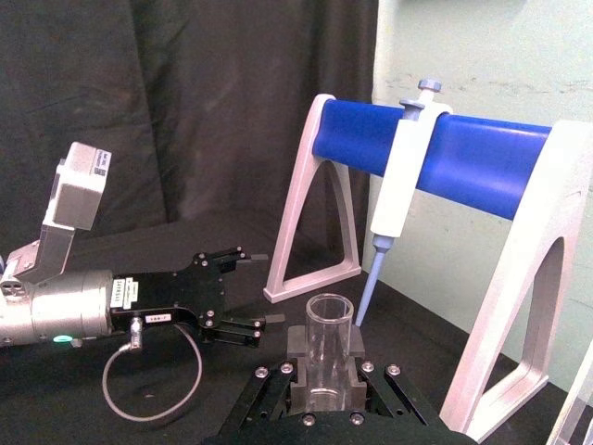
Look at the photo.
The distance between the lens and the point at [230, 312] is 49.4 cm.
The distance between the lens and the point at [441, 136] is 31.5 cm.
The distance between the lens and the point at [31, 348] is 41.8 cm.
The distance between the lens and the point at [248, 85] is 72.2 cm.
